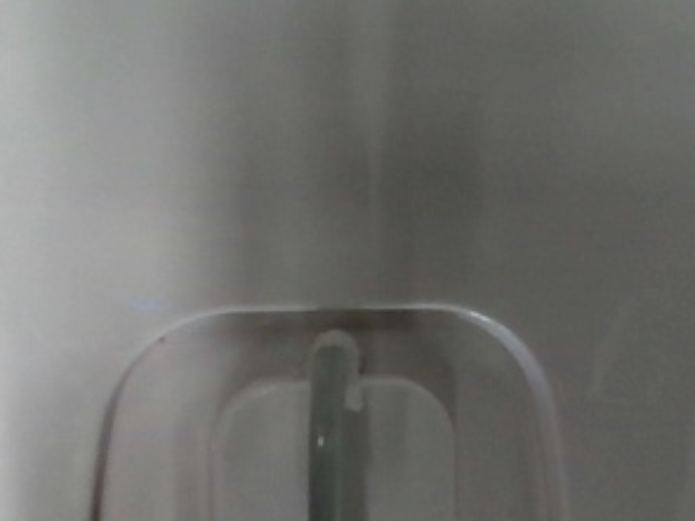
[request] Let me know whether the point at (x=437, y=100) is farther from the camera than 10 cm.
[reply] Yes
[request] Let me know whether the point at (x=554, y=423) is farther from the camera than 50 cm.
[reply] No
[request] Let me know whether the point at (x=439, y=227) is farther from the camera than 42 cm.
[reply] No
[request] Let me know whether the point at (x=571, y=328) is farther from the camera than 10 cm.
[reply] Yes
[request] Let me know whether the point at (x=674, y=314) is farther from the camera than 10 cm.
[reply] Yes
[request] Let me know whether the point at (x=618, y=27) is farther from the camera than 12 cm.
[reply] Yes
